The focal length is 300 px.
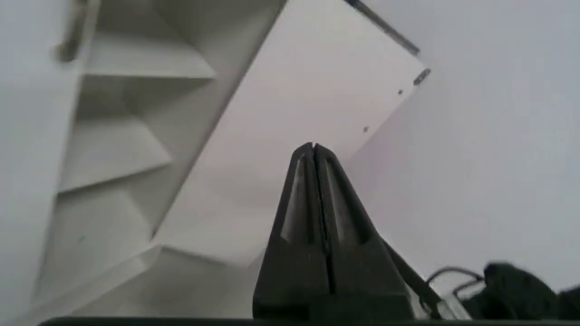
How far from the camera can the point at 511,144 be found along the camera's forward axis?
1.954 feet

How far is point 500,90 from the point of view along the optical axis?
57.3 cm

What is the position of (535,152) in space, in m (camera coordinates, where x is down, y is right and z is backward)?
(-0.028, 0.498, -0.581)

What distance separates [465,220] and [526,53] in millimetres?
370

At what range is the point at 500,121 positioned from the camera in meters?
0.591

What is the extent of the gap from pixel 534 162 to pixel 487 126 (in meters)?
0.114

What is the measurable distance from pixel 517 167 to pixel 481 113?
136 millimetres

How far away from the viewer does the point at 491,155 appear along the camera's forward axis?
0.622 m

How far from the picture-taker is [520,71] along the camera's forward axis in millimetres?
549

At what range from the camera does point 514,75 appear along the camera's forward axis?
0.556 metres

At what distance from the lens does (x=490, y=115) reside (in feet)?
1.957

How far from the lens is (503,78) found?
0.565 meters

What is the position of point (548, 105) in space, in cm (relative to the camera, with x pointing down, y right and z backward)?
(-11.6, 49.5, -54.7)

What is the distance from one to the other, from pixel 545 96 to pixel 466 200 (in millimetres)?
259

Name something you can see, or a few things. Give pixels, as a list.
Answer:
- open door (300, 135)
